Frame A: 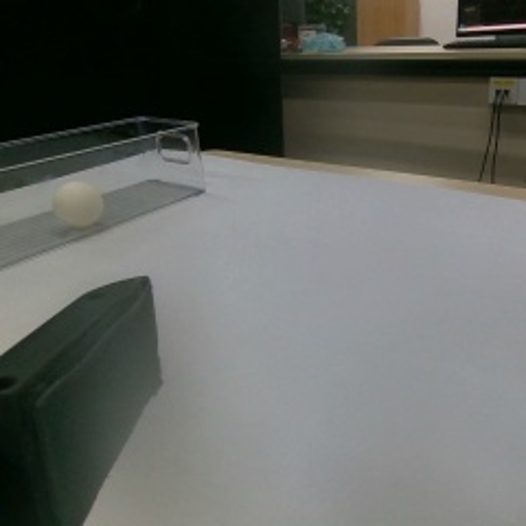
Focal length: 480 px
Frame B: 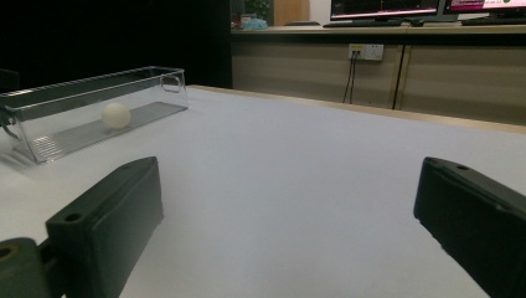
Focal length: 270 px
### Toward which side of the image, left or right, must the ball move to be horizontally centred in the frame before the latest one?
right

